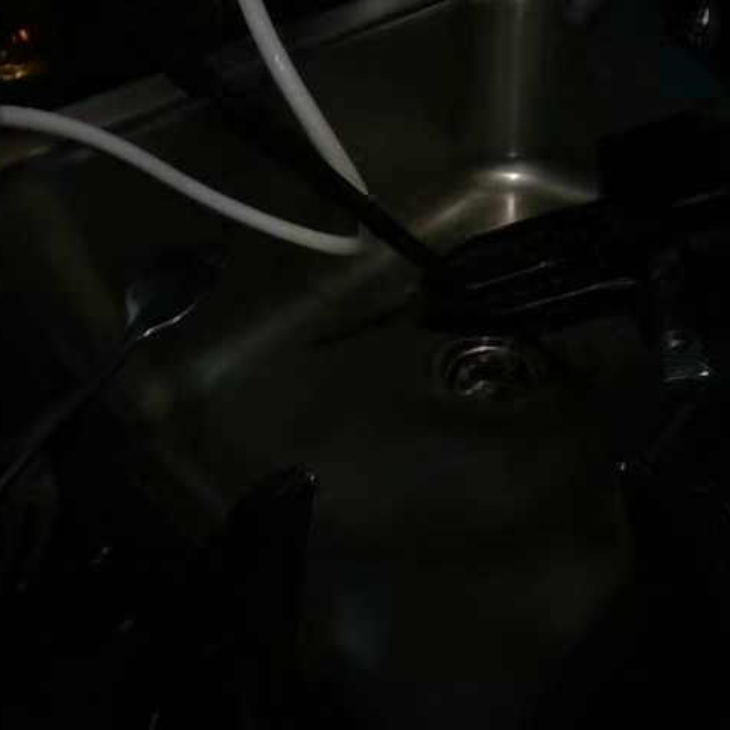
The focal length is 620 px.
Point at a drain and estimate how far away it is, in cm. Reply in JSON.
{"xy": [488, 371], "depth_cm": 48.4}
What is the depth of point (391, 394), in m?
0.472
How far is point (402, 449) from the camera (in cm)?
43.5
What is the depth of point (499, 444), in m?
0.434
